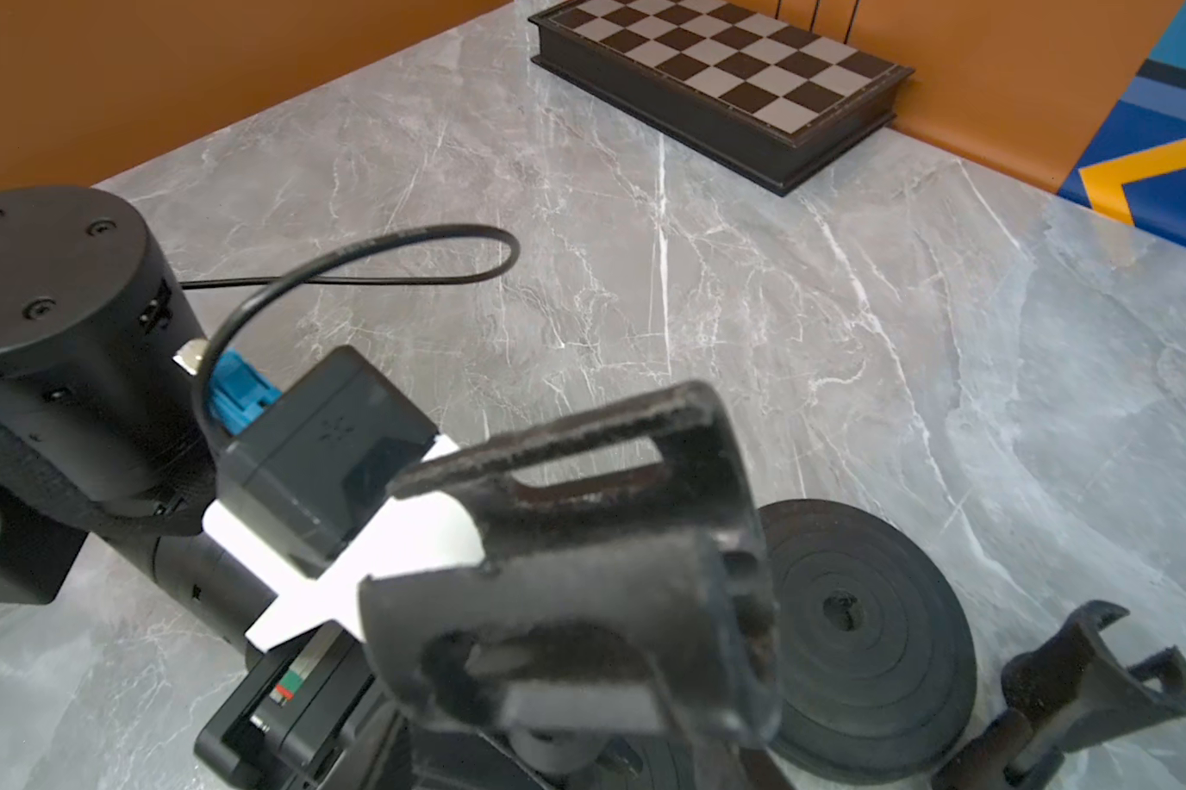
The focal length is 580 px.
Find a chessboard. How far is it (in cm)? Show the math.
Pixel: (685, 59)
Endpoints: (542, 12), (862, 137)
Size in the image = sqrt((862 - 542)^2 + (137 - 12)^2) = 344 px
Actual size: about 32.1 cm
Distance = focal length * actual size / size in the image = 580 * 32.1 / 344 = 54.1 cm
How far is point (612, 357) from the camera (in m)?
0.363
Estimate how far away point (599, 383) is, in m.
0.351
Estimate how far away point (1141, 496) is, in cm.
29.1
